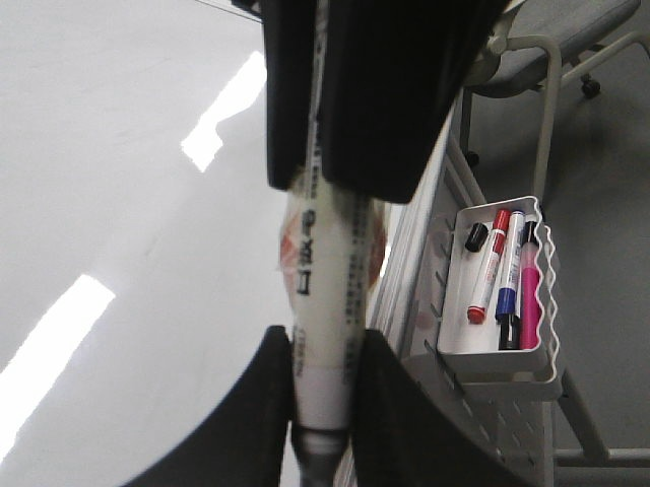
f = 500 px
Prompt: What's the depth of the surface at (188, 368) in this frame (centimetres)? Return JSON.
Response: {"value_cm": 24.4}

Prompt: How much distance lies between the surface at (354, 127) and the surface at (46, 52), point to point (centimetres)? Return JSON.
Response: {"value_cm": 37.9}

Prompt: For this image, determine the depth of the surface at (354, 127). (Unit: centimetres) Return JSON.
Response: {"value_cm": 10.2}

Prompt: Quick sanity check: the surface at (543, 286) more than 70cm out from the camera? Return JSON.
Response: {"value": false}

